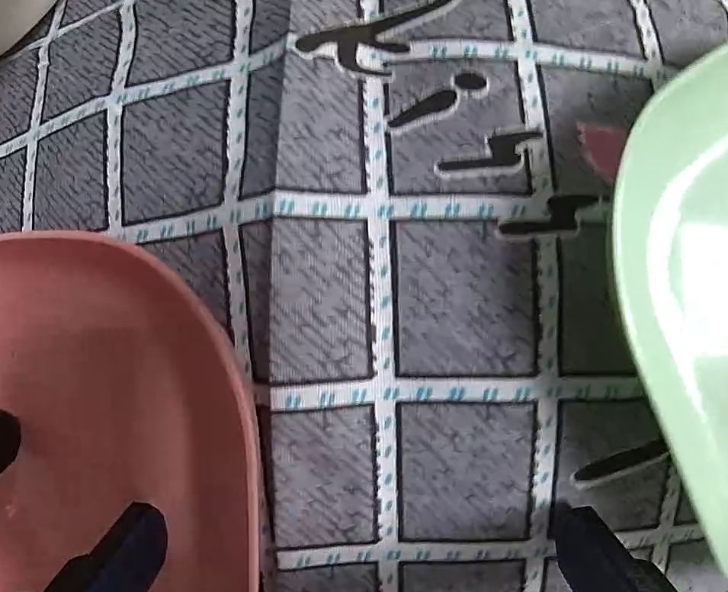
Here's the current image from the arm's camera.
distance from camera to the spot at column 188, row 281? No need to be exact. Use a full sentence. From the lens, the spot at column 188, row 281 is about 13 cm away.
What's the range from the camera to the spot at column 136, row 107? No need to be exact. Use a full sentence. The z-distance from the camera to the spot at column 136, row 107 is 14 cm.
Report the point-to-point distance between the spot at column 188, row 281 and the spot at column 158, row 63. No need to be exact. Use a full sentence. The spot at column 188, row 281 and the spot at column 158, row 63 sit about 8 cm from each other.
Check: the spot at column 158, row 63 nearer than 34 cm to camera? Yes.
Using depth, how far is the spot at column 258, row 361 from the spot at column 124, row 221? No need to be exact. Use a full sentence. The straight-line distance between the spot at column 258, row 361 and the spot at column 124, row 221 is 6 cm.
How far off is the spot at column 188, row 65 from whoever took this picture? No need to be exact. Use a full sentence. The scene depth at the spot at column 188, row 65 is 13 cm.
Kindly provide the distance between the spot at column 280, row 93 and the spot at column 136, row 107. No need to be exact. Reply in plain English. Straight-line distance, the spot at column 280, row 93 to the spot at column 136, row 107: 5 cm.
